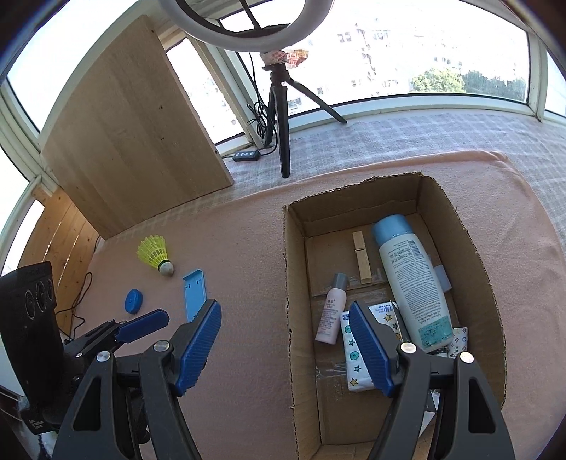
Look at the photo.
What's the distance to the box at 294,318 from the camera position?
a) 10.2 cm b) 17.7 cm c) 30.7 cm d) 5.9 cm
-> b
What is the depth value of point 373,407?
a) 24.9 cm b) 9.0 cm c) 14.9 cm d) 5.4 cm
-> c
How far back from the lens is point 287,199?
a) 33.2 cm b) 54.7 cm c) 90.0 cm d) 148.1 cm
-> a
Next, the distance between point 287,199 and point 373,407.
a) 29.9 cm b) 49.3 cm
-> a
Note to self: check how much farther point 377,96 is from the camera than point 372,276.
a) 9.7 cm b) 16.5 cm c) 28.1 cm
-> b
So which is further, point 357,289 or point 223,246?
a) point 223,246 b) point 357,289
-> a
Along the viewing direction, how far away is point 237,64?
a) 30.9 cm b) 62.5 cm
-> a
